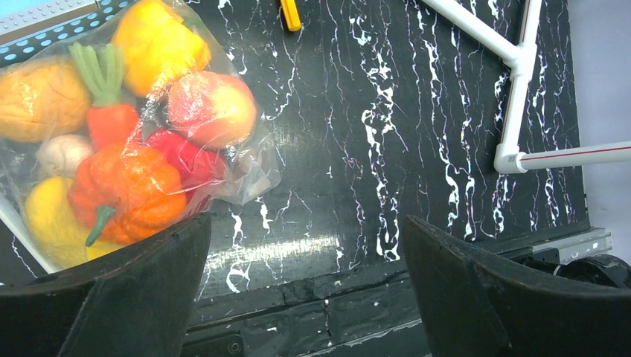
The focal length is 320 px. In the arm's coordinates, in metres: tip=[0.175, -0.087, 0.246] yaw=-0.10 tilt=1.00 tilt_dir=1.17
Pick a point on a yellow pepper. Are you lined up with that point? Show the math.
Yellow pepper: pixel (160, 44)
Where the gripper would land if lowered vertically: (217, 207)
Error right in the image ≈ -0.064 m
Error up in the image ≈ 0.140 m
Image right, in the arm's axes = (cos(yaw), sin(yaw)) = (cos(-0.10), sin(-0.10)) = (0.995, -0.100)
Image up, in the arm's axes = (-sin(yaw), cos(yaw)) = (0.100, 0.995)
Move = error right * image right + error up * image up = -0.064 * (0.995, -0.100) + 0.140 * (0.100, 0.995) = (-0.050, 0.146) m
Target = tip + move = (0.175, -0.087) + (-0.050, 0.146) = (0.125, 0.059) m
Distance to move = sqrt((-0.050)^2 + 0.146^2) = 0.154 m
Lined up (within 0.02 m)? 0.154 >= 0.02, so no
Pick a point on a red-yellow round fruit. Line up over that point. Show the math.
Red-yellow round fruit: pixel (212, 108)
Where the gripper would land if lowered vertically: (217, 207)
Error right in the image ≈ -0.023 m
Error up in the image ≈ 0.086 m
Image right, in the arm's axes = (cos(yaw), sin(yaw)) = (cos(-0.10), sin(-0.10)) = (0.995, -0.100)
Image up, in the arm's axes = (-sin(yaw), cos(yaw)) = (0.100, 0.995)
Move = error right * image right + error up * image up = -0.023 * (0.995, -0.100) + 0.086 * (0.100, 0.995) = (-0.014, 0.088) m
Target = tip + move = (0.175, -0.087) + (-0.014, 0.088) = (0.161, 0.001) m
Distance to move = sqrt((-0.014)^2 + 0.088^2) = 0.089 m
Already lined up (within 0.02 m)? 0.089 >= 0.02, so no
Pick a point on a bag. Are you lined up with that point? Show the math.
Bag: pixel (245, 167)
Where the gripper would land if lowered vertically: (217, 207)
Error right in the image ≈ 0.014 m
Error up in the image ≈ 0.040 m
Image right, in the arm's axes = (cos(yaw), sin(yaw)) = (cos(-0.10), sin(-0.10)) = (0.995, -0.100)
Image up, in the arm's axes = (-sin(yaw), cos(yaw)) = (0.100, 0.995)
Move = error right * image right + error up * image up = 0.014 * (0.995, -0.100) + 0.040 * (0.100, 0.995) = (0.018, 0.038) m
Target = tip + move = (0.175, -0.087) + (0.018, 0.038) = (0.193, -0.049) m
Distance to move = sqrt(0.018^2 + 0.038^2) = 0.042 m
Lined up (within 0.02 m)? 0.042 >= 0.02, so no
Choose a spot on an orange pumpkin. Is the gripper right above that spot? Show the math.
Orange pumpkin: pixel (130, 186)
Where the gripper would land if lowered vertically: (217, 207)
Error right in the image ≈ -0.080 m
Error up in the image ≈ 0.018 m
Image right, in the arm's axes = (cos(yaw), sin(yaw)) = (cos(-0.10), sin(-0.10)) = (0.995, -0.100)
Image up, in the arm's axes = (-sin(yaw), cos(yaw)) = (0.100, 0.995)
Move = error right * image right + error up * image up = -0.080 * (0.995, -0.100) + 0.018 * (0.100, 0.995) = (-0.078, 0.026) m
Target = tip + move = (0.175, -0.087) + (-0.078, 0.026) = (0.097, -0.061) m
Distance to move = sqrt((-0.078)^2 + 0.026^2) = 0.082 m
Lined up (within 0.02 m)? 0.082 >= 0.02, so no
